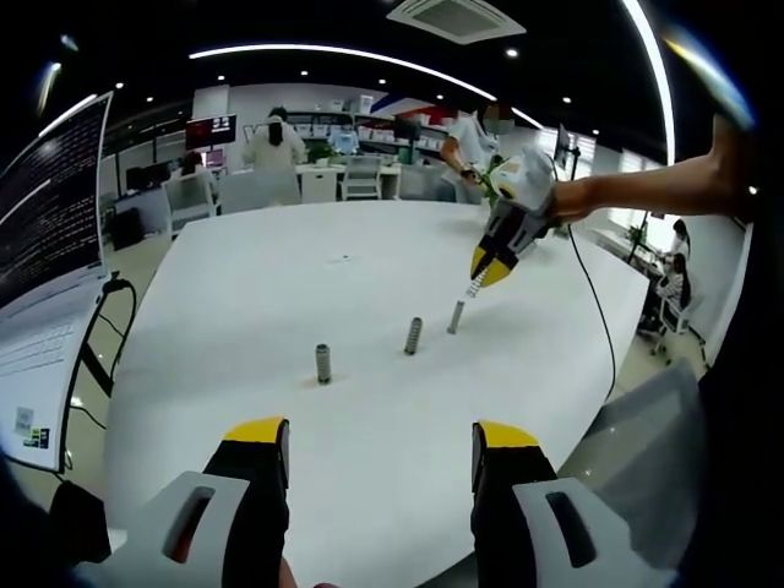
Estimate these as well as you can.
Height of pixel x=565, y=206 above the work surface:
23.9 centimetres
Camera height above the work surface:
25.4 centimetres
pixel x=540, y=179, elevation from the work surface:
26.2 centimetres
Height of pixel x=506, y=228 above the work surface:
18.0 centimetres
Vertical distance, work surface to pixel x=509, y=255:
15.2 centimetres
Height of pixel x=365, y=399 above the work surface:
0.0 centimetres
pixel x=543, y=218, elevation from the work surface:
21.3 centimetres
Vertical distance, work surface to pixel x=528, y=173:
26.5 centimetres
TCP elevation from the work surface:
14.1 centimetres
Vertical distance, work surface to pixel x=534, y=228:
19.8 centimetres
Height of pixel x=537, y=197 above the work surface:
23.9 centimetres
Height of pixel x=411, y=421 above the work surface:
0.0 centimetres
